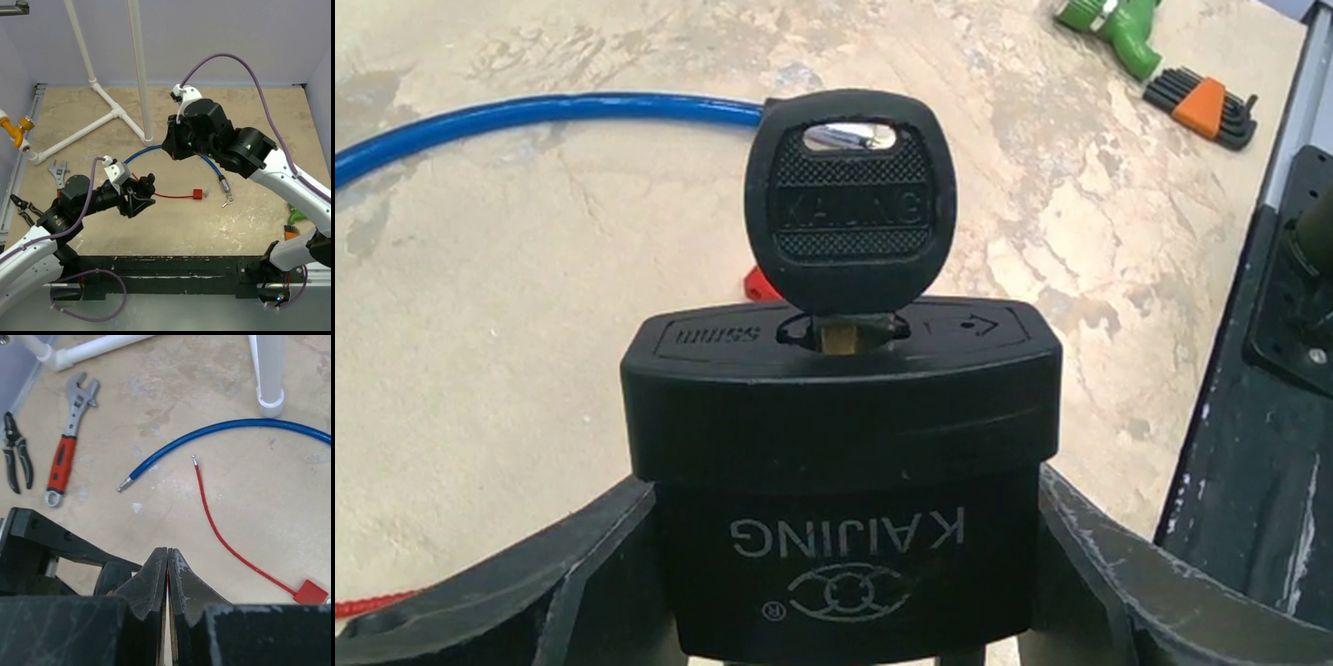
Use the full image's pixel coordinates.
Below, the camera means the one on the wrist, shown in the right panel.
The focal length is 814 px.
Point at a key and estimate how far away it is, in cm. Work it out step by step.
Position in the image: (851, 214)
Edge pixels: (747, 222), (952, 222)
Apparent size = 952 − 747 = 205 px
Physical size ≈ 2.4 cm
Depth = focal length × physical size ÷ apparent size = 814 × 2.4 ÷ 205 = 9.5 cm
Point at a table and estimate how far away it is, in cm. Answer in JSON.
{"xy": [375, 386], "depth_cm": 31.8}
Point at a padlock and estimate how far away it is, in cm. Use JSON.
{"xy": [845, 498], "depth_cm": 10.2}
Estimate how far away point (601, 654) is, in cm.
8.9
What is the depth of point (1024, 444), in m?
0.105
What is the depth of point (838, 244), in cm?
9.6
